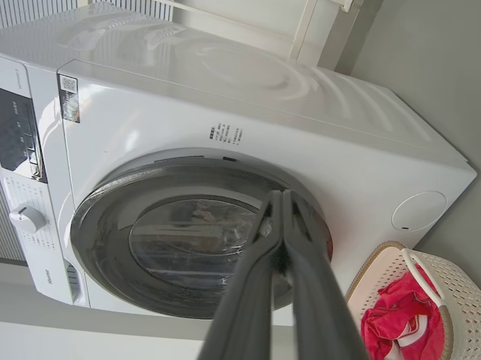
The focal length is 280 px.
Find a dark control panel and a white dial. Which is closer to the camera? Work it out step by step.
Dark control panel: pixel (13, 129), depth: about 41.9 cm
White dial: pixel (26, 217), depth: about 49.2 cm
Comparison: 41.9 < 49.2
Answer: dark control panel
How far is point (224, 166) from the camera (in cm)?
42.9
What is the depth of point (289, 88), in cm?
58.7
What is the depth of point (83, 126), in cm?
42.0
